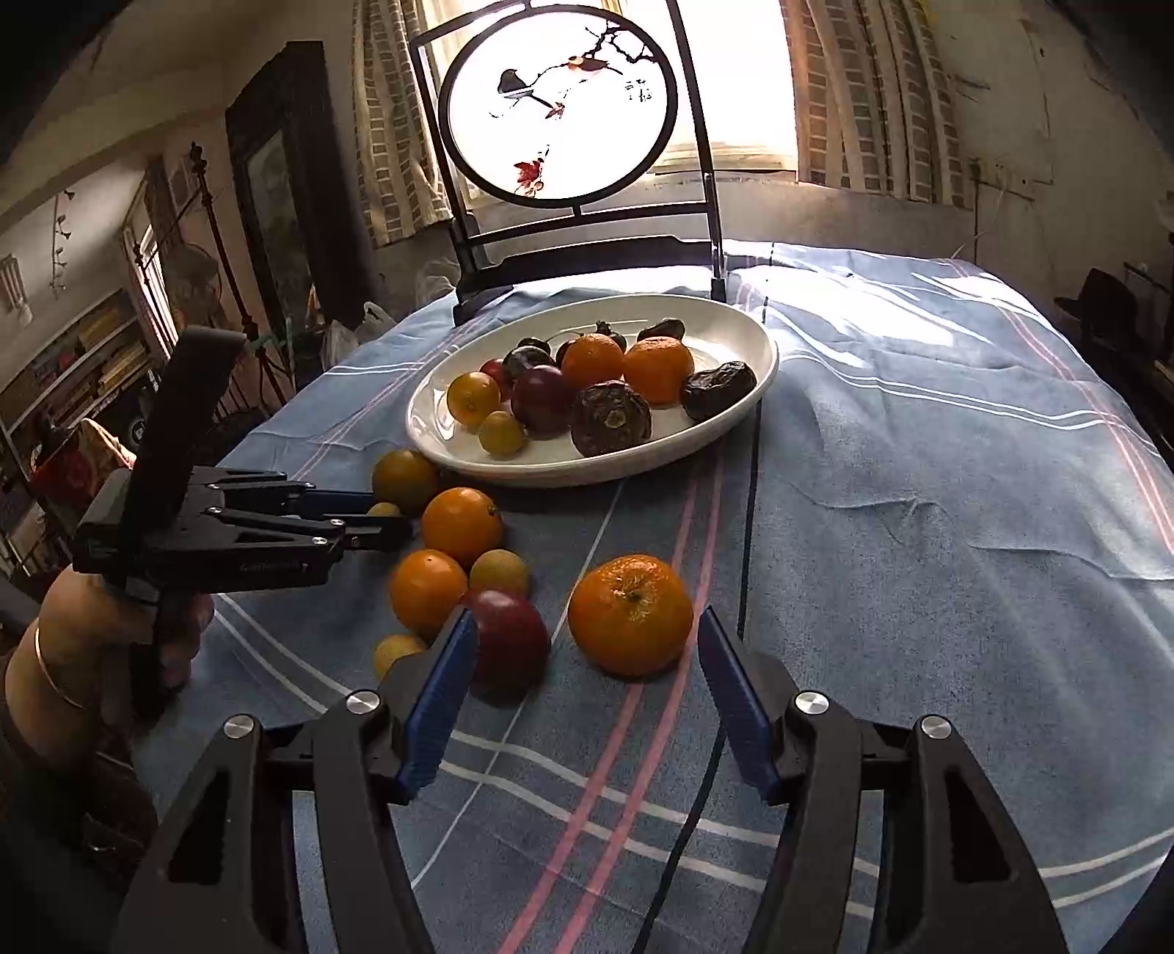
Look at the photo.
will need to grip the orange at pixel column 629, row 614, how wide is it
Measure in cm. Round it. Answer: 4 cm
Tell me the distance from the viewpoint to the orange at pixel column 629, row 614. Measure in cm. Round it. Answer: 14 cm
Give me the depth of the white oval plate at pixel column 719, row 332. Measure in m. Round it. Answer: 0.32 m
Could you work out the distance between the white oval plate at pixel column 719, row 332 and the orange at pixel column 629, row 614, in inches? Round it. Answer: 10 in
